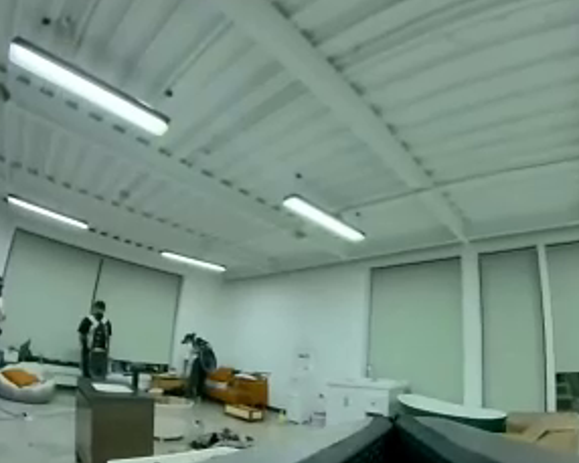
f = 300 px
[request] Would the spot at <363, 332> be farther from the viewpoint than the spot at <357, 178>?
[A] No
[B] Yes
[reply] B
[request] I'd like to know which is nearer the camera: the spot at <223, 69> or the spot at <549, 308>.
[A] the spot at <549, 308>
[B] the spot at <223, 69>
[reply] B
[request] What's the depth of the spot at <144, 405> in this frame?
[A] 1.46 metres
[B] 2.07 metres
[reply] B
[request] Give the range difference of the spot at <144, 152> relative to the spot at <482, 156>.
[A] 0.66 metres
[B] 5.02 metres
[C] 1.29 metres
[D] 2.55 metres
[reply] A
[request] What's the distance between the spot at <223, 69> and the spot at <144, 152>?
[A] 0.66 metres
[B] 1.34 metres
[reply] B
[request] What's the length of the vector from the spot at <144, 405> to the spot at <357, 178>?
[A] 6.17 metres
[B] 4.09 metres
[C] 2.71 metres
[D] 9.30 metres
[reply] C
